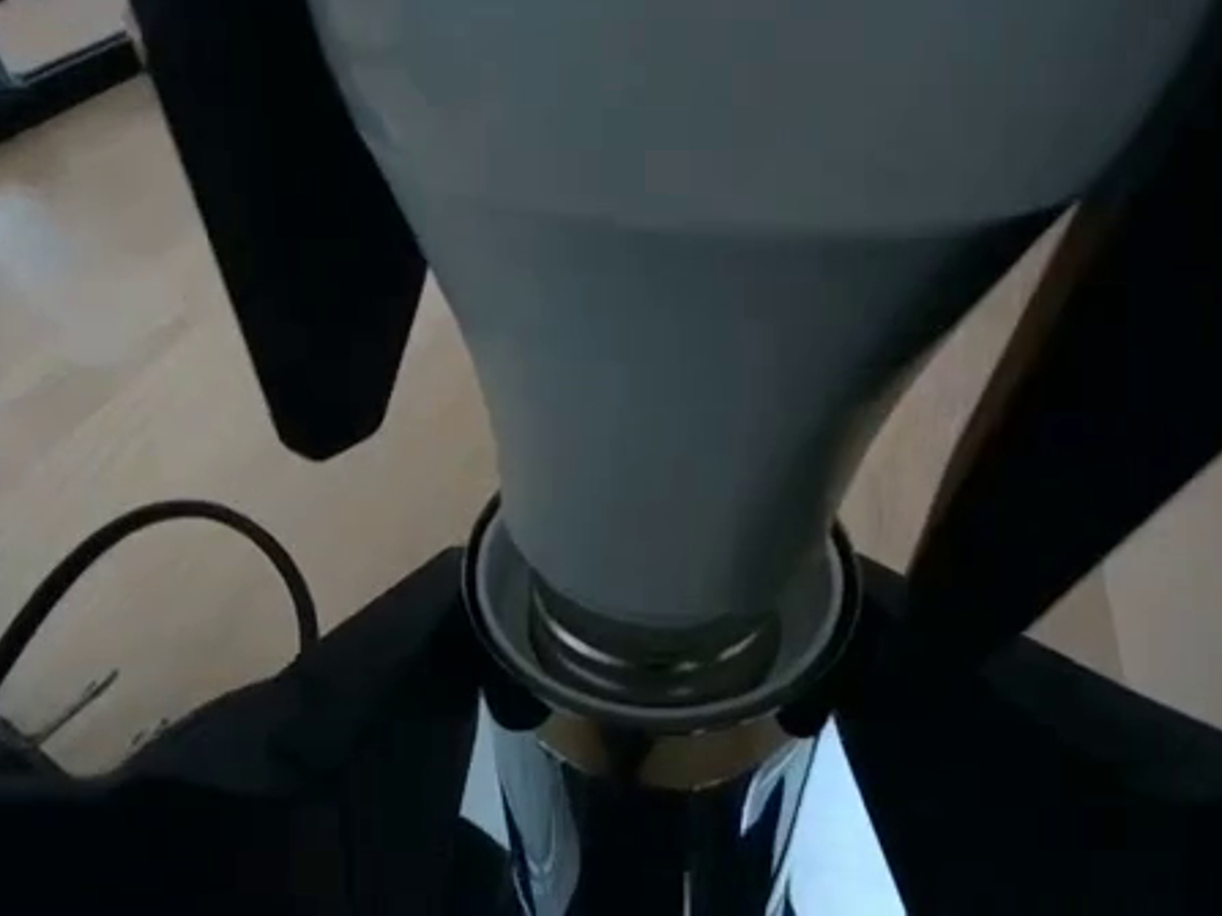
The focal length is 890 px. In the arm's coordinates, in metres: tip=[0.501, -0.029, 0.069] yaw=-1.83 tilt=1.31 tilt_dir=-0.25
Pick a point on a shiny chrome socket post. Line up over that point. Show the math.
Shiny chrome socket post: pixel (652, 750)
Spot straight below the gripper: (632, 872)
Error right in the image ≈ -0.002 m
Error up in the image ≈ -0.027 m (as if seen from straight overhead; perspective puts the point's pixel above the landing spot)
Image right, in the arm's axes = (cos(yaw), sin(yaw)) = (cos(-1.83), sin(-1.83)) = (-0.256, -0.967)
Image up, in the arm's axes = (-sin(yaw), cos(yaw)) = (0.967, -0.256)
Move = error right × image right + error up × image up = -0.002 × (-0.256, -0.967) + (-0.027) × (0.967, -0.256) = (-0.026, 0.009) m
Goal = tip + move = (0.501, -0.029) + (-0.026, 0.009) = (0.475, -0.020) m
Length of the move = √((-0.026)² + 0.009²) = 0.028 m
Already lined up (within 0.02 m)? 0.028 ≥ 0.02, so no
